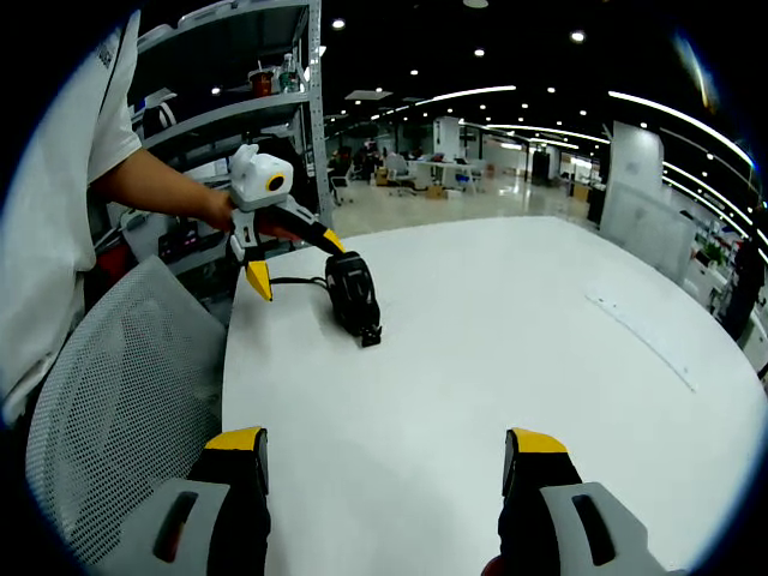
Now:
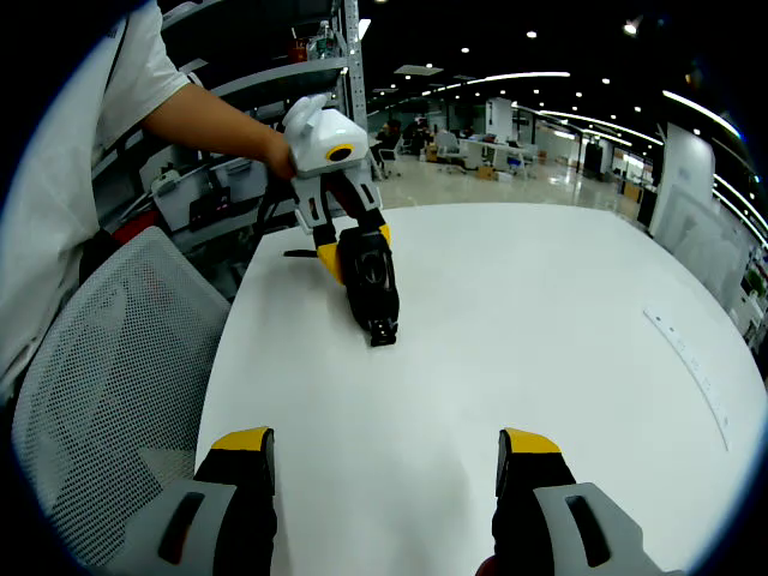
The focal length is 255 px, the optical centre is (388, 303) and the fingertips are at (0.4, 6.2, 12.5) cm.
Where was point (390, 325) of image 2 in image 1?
[375, 329]
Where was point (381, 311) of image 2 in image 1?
[365, 320]
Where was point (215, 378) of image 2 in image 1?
[226, 392]
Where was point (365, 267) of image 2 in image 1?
[352, 283]
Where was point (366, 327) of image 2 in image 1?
[355, 332]
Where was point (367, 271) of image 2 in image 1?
[355, 287]
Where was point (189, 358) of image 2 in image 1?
[195, 377]
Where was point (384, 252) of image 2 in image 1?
[365, 271]
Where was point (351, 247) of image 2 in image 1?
[335, 270]
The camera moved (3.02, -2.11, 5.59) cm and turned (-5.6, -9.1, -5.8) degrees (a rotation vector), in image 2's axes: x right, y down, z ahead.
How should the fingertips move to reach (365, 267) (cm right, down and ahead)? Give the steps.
Same point in image 1: (352, 283)
Lens distortion: small
Without the rotation = (352, 283) rotated by (5.6, 9.1, 5.8) degrees = (396, 256)
Disparity in x = 396 − 365 = 31 px
Pixels from centre = 396 − 388 = 8 px
Depth = (focal length × move right − pixels from centre × move ahead) / disparity = (255 × 3.02 − 8 × 5.59) / 31 = (770.1 − 44.72) / 31 = 725.38 / 31 = 23.4 cm
Right of the camera = (x − centre x) × depth / focal length = (365 − 388) × 23.4 / 255 = -2.1 cm
Down from the camera = (y − centre y) × depth / focal length = (267 − 303) × 23.4 / 255 = -3.3 cm
From the fingertips = (right, down, depth) − fingertips = (-2.1, -3.3, 23.4) − (0.4, 6.2, 12.5) = (-2.5, -9.5, 10.9) cm
Between the fingers? no
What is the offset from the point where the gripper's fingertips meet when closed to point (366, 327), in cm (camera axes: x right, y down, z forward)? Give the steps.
Same point in image 1: (355, 332)
Lens distortion: small
Without the rotation = (355, 332) rotated by (5.6, 9.1, 5.8) degrees = (394, 305)
Disparity in x = 394 − 366 = 28 px
Pixels from centre = 394 − 388 = 6 px
Depth = (focal length × move right − pixels from centre × move ahead) / disparity = (255 × 3.02 − 6 × 5.59) / 28 = (770.1 − 33.54) / 28 = 736.56 / 28 = 26.3 cm
Right of the camera = (x − centre x) × depth / focal length = (366 − 388) × 26.3 / 255 = -2.3 cm
Down from the camera = (y − centre y) × depth / focal length = (327 − 303) × 26.3 / 255 = 2.5 cm
From the fingertips = (right, down, depth) − fingertips = (-2.3, 2.5, 26.3) − (0.4, 6.2, 12.5) = (-2.7, -3.7, 13.8) cm
Between the fingers? no
